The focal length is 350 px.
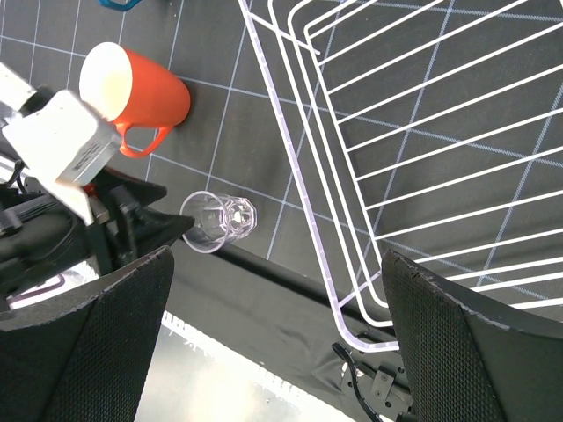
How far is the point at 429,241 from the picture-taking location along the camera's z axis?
324 millimetres

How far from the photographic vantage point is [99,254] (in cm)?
24.8

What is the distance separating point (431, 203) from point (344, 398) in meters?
0.227

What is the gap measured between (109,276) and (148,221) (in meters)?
0.172

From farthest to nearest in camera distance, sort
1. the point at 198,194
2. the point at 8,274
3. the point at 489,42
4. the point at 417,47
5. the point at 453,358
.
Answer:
1. the point at 198,194
2. the point at 417,47
3. the point at 489,42
4. the point at 8,274
5. the point at 453,358

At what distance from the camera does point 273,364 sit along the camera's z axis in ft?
1.330

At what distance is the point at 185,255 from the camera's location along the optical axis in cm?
45.5

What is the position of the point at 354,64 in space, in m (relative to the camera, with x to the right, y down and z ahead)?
(0.072, -0.147, 0.344)

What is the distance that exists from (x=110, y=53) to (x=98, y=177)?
17.6cm

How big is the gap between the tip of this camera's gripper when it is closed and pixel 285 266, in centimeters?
24.9

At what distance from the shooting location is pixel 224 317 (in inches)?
17.03

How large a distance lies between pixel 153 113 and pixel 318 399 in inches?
14.57

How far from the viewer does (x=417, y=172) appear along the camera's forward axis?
32.5cm

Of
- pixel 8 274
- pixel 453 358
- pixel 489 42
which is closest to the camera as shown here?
pixel 453 358

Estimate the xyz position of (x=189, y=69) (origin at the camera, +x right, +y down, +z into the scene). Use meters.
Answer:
(-0.119, -0.180, 0.436)

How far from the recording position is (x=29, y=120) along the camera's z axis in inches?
7.52

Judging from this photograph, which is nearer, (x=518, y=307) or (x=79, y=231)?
(x=79, y=231)

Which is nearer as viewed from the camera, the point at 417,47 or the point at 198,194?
the point at 417,47

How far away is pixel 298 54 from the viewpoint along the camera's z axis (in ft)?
1.092

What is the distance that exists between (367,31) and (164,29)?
0.272 metres

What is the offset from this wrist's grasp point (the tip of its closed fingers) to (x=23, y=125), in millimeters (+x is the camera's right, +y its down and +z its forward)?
(-143, -66, 41)

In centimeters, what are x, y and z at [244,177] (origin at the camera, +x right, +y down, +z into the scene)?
(-4.6, -4.0, 41.1)

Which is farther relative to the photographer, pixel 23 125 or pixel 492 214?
pixel 492 214

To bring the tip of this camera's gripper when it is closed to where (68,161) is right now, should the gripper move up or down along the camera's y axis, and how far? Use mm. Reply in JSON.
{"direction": "up", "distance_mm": 45}

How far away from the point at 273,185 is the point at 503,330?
1.102 feet

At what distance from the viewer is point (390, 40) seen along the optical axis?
0.328 metres

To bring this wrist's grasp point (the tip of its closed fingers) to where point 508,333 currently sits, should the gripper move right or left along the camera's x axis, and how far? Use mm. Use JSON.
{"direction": "right", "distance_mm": 46}
